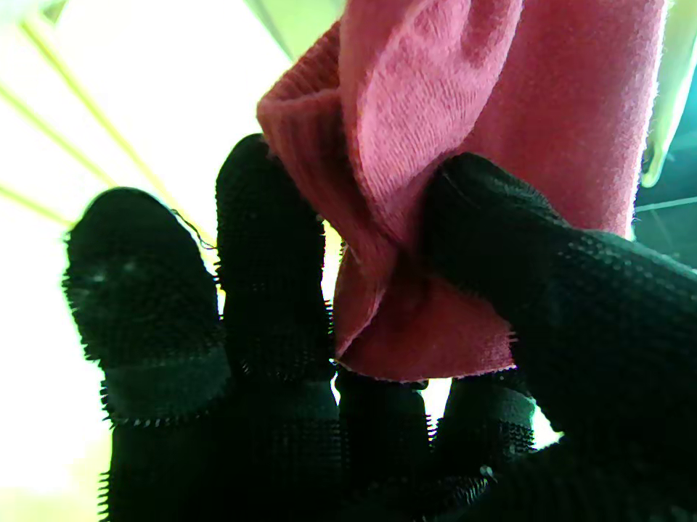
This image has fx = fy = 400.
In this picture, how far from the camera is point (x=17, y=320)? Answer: 16.7 inches
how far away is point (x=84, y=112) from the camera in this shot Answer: 19.1 inches
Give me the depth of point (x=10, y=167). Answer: 17.7 inches
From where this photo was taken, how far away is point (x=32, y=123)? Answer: 18.2 inches
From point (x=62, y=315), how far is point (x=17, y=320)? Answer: 1.4 inches
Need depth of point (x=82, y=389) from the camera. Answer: 16.9 inches
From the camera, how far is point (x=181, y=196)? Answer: 20.9 inches
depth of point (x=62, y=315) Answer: 17.5 inches
